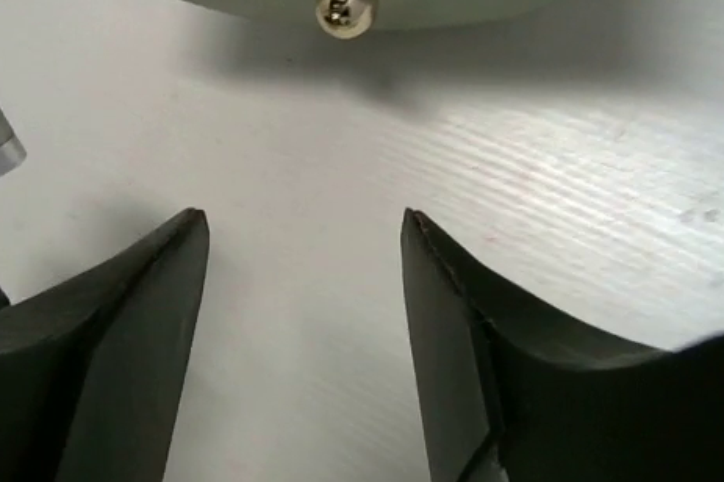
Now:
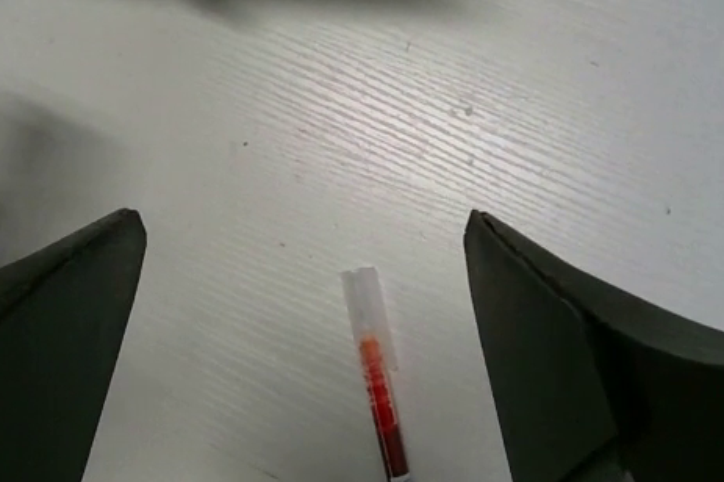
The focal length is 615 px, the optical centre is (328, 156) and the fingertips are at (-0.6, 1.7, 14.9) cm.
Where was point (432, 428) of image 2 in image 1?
out of view
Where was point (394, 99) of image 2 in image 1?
[605, 202]
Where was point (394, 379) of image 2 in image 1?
out of view
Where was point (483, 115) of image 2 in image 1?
out of view
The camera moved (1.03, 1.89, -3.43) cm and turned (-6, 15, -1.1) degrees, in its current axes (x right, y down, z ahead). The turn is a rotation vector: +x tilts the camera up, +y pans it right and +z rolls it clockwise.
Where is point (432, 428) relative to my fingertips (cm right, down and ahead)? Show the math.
Match in image 1: out of view, so can't triangulate
Estimated depth ≈ 25.0 cm
Right of the camera = (x - centre x) · depth / focal length = (432 - 328) · 25.0 / 615 = 4.2 cm
Down from the camera = (y - centre y) · depth / focal length = (428 - 156) · 25.0 / 615 = 11.1 cm
Offset = (right, down, depth) - fingertips = (4.2, 11.1, 25.0) - (-0.6, 1.7, 14.9) = (4.8, 9.4, 10.1) cm
Would closing now pinch that exact spot? no
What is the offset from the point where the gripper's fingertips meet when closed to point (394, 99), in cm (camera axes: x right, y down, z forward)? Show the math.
Match in image 1: (605, 202)
Lens distortion: small
With the camera's turn undone = (605, 202) rotated by (6, -15, 1.1) degrees = (427, 140)
Parallax in y = 140 - 99 = 41 px
Pixels from centre = 140 - 156 = -16 px
Depth = (focal length · move down - pixels from centre · move ahead) / parallax = (615 · 1.89 - (-16) · (-3.43)) / 41 = (1162.35 - 54.88) / 41 = 1107.47 / 41 = 27.0 cm
Right of the camera = (x - centre x) · depth / focal length = (394 - 328) · 27.0 / 615 = 2.9 cm
Down from the camera = (y - centre y) · depth / focal length = (99 - 156) · 27.0 / 615 = -2.5 cm
Offset = (right, down, depth) - fingertips = (2.9, -2.5, 27.0) - (-0.6, 1.7, 14.9) = (3.5, -4.2, 12.1) cm
Would closing now pinch that exact spot? no
